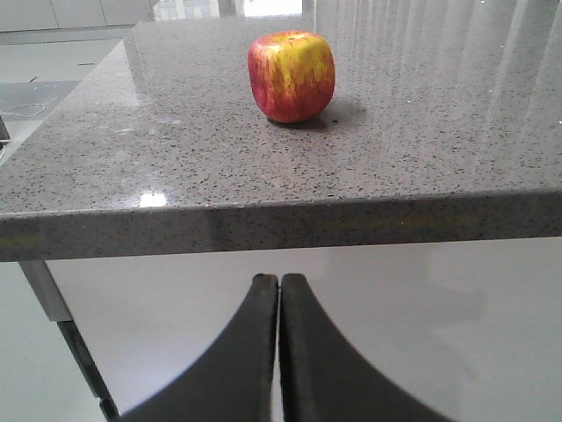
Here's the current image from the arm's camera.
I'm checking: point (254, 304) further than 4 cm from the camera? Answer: yes
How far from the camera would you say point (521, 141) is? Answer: 32.5 cm
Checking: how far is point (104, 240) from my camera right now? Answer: 29.1 cm
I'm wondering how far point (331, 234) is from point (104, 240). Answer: 15.3 cm
